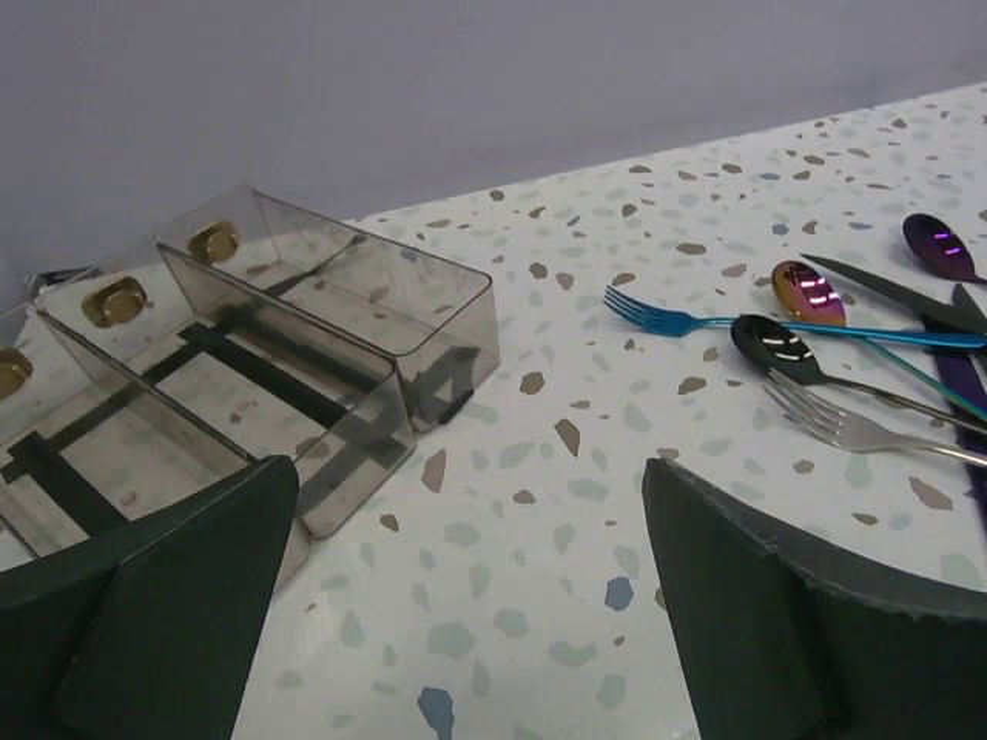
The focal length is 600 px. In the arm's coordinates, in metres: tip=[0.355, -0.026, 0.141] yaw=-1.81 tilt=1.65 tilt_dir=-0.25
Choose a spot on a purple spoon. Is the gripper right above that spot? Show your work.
Purple spoon: pixel (941, 250)
Spot straight below the gripper: (523, 676)
Gap right in the picture ~ 0.278 m
Gap up in the picture ~ 0.241 m
Picture right, in the arm's axes = (cos(yaw), sin(yaw)) = (cos(-1.81), sin(-1.81)) = (-0.237, -0.972)
Picture up, in the arm's axes = (-sin(yaw), cos(yaw)) = (0.972, -0.237)
Move = gap right * picture right + gap up * picture up = 0.278 * (-0.237, -0.972) + 0.241 * (0.972, -0.237) = (0.168, -0.327) m
New position = tip + move = (0.355, -0.026) + (0.168, -0.327) = (0.523, -0.353) m
Length of the move = sqrt(0.168**2 + (-0.327)**2) = 0.368 m
Lined up (within 0.02 m)? 0.368 >= 0.02, so no
